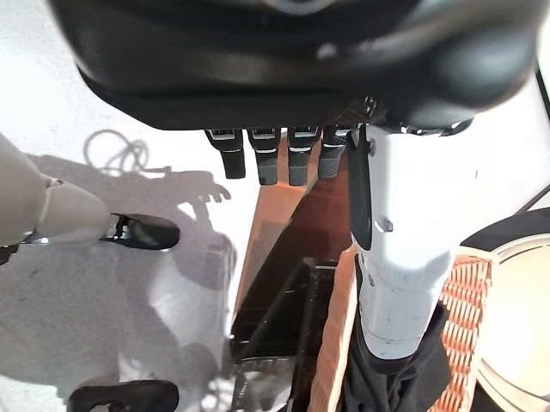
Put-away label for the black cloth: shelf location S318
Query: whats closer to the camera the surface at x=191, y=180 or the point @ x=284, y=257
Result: The point @ x=284, y=257
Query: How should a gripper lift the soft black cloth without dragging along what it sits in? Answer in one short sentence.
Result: Pinch a loose fold of the cloth and lift it slowly straight up so it doesn't snag.
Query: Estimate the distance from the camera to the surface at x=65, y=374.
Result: 44.9 centimeters
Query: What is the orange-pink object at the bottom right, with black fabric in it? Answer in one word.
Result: Basket
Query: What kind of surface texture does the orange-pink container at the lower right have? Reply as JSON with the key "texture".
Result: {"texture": "woven"}
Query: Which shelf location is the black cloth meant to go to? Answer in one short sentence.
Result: The black cloth should go to shelf location S318.
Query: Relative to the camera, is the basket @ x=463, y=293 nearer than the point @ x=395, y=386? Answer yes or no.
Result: No
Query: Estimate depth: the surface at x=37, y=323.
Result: 44.1 centimeters
